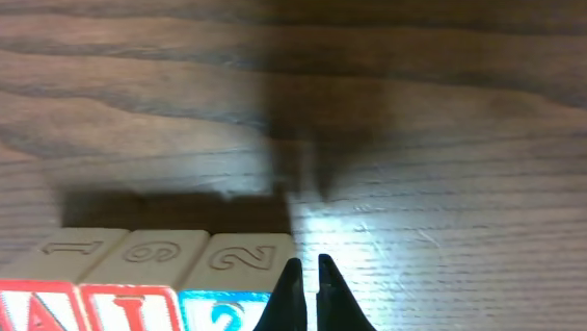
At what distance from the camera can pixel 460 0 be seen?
0.090 meters

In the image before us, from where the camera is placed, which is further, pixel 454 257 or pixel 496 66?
pixel 454 257

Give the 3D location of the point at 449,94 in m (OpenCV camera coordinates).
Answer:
(0.046, -0.021, 0.098)

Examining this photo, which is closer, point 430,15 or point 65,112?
point 430,15

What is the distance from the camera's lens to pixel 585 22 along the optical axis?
88 mm

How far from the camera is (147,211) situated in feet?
0.406

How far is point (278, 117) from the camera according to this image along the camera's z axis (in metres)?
0.107

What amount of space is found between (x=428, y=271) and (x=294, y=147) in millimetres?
65

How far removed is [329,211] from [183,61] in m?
0.067

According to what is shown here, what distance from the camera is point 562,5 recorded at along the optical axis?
0.287 ft

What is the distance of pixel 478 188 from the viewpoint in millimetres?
107

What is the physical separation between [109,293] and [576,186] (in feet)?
0.480

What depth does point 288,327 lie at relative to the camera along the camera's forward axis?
61 millimetres

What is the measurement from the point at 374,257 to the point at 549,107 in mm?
72

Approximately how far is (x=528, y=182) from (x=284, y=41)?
88 mm

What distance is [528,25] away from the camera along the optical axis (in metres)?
0.090

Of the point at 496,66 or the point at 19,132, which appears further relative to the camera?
the point at 19,132

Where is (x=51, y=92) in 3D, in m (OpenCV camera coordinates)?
(-0.080, -0.024, 0.112)

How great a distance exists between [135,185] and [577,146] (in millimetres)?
144

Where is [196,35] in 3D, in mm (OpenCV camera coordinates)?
(-29, -39, 101)

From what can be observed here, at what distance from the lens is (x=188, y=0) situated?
9.8 cm
